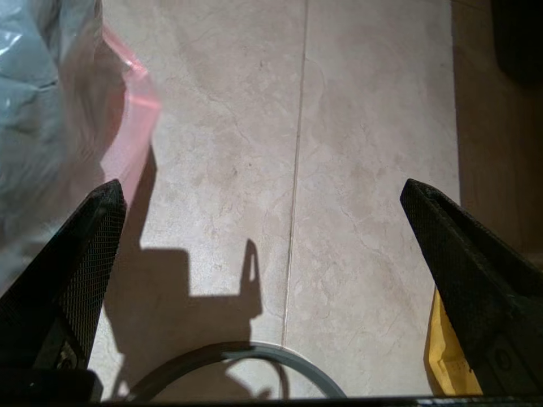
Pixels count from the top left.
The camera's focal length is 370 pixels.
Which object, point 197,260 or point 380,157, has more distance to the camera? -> point 380,157
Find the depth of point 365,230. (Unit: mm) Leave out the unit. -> 419
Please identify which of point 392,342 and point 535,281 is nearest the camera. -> point 535,281
